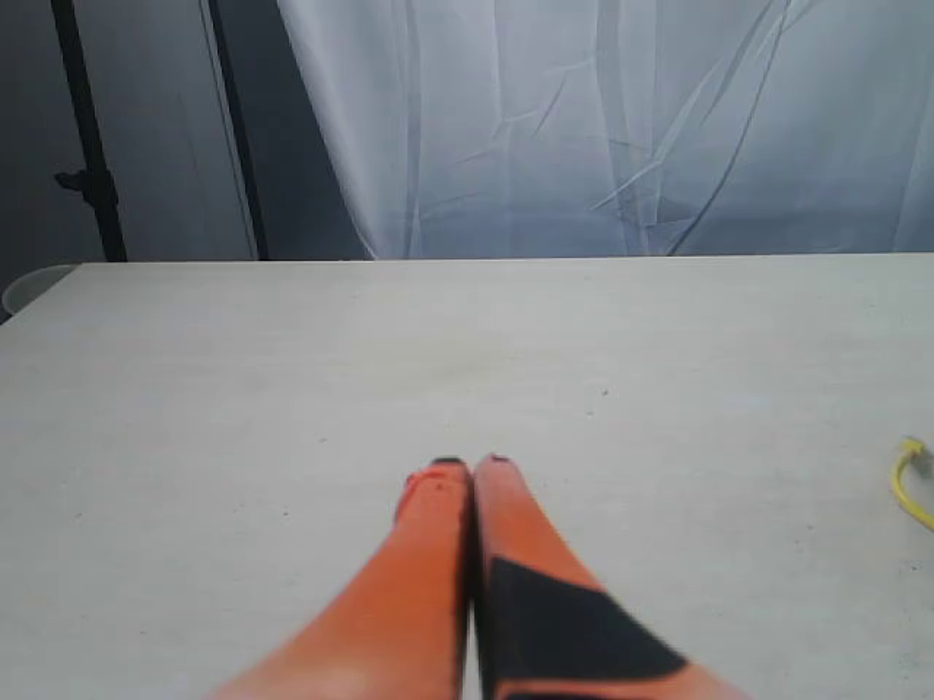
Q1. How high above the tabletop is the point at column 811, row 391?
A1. 0 millimetres

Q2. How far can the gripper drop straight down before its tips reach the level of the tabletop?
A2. 193 millimetres

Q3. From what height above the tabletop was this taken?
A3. 278 millimetres

